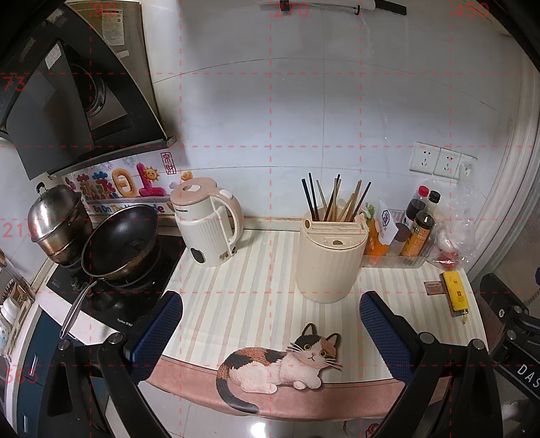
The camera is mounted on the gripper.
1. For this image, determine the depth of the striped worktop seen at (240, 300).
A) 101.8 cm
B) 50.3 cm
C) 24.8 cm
B
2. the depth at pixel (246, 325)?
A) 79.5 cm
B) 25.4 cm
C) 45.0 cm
C
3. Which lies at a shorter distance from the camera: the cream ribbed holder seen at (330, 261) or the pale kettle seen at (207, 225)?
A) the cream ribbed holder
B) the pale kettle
A
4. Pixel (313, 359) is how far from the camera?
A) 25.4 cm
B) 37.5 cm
B
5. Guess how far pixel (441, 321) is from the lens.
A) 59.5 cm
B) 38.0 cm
B
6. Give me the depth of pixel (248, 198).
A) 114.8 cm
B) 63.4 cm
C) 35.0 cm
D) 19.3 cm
B
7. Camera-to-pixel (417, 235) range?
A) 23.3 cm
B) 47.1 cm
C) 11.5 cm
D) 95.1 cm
B
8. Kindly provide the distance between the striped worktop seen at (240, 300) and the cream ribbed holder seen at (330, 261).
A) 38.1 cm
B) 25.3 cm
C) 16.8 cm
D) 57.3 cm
B
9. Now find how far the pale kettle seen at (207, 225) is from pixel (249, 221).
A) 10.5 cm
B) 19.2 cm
B
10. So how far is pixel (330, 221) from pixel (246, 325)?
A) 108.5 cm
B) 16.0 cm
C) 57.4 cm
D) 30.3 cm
D
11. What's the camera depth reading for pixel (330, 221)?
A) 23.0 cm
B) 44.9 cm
B
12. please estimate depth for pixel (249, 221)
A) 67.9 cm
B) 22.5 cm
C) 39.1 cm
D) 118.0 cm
A
